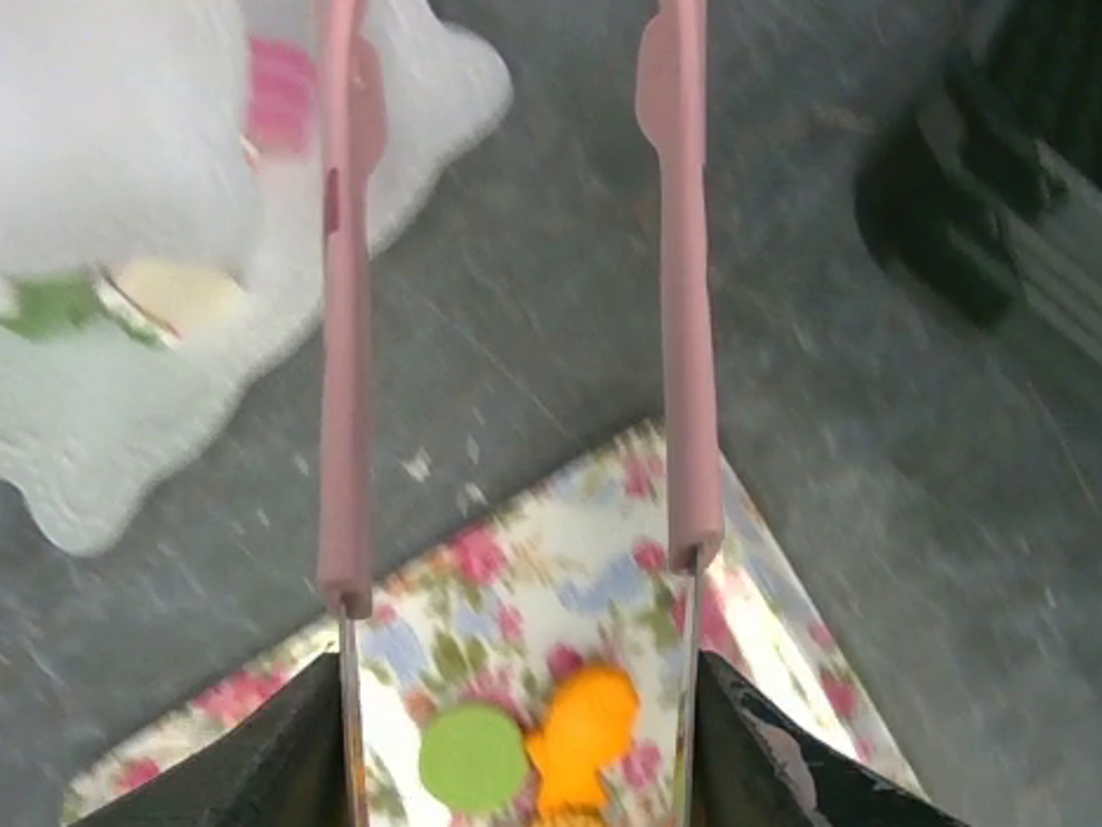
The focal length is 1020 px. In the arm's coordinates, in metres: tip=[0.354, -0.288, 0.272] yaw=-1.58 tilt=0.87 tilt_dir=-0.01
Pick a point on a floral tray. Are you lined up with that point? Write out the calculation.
Floral tray: at (540, 592)
Going straight down, the gripper lands at: (520, 580)
Gap right in the image ~ 0.008 m
Gap up in the image ~ -0.004 m
Image right, in the arm's axes = (cos(yaw), sin(yaw)) = (cos(-1.58), sin(-1.58)) = (-0.009, -1.000)
Image up, in the arm's axes = (-sin(yaw), cos(yaw)) = (1.000, -0.009)
Move = gap right * image right + gap up * image up = 0.008 * (-0.009, -1.000) + (-0.004) * (1.000, -0.009) = (-0.004, -0.008) m
Target = tip + move = (0.354, -0.288) + (-0.004, -0.008) = (0.350, -0.296) m
Distance to move = sqrt((-0.004)**2 + (-0.008)**2) = 0.009 m
Lined up (within 0.02 m)? 0.009 < 0.02, so yes
